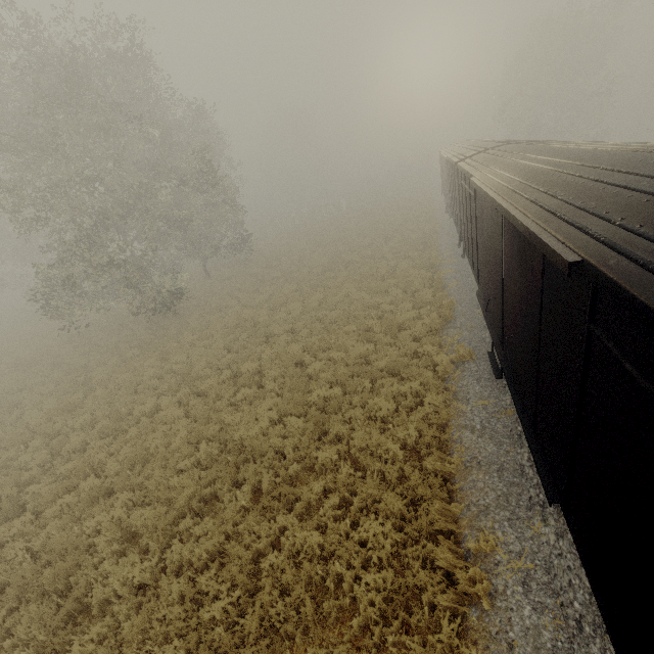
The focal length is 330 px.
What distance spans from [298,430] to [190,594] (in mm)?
4310

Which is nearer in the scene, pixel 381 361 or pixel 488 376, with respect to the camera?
pixel 488 376

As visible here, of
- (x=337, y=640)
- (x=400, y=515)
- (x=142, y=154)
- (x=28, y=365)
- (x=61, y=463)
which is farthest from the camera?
(x=142, y=154)

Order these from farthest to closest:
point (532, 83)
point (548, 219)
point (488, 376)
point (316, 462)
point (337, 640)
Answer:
1. point (532, 83)
2. point (488, 376)
3. point (316, 462)
4. point (337, 640)
5. point (548, 219)

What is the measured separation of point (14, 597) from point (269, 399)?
704 centimetres

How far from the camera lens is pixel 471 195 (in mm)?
10719

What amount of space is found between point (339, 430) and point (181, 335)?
1246cm

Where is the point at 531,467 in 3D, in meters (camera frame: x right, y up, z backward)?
(4.05, -2.78, -6.47)

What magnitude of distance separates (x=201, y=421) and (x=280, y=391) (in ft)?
9.04

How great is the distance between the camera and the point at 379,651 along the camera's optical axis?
201 inches

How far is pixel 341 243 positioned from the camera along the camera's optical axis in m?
28.6

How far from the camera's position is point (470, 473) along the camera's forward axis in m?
6.85

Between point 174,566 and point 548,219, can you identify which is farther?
point 174,566

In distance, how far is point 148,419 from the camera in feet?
38.4

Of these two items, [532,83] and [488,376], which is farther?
[532,83]

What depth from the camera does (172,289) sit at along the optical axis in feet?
66.3

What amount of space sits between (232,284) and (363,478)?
19971 mm

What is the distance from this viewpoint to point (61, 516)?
351 inches

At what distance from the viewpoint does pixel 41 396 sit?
15.5m

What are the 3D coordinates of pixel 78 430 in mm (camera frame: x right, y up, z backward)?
(-9541, -3977, -12539)

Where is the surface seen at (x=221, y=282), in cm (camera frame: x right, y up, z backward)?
(-838, 352, -2591)

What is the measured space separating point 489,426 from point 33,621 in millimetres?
10391

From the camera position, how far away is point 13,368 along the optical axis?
20047 millimetres
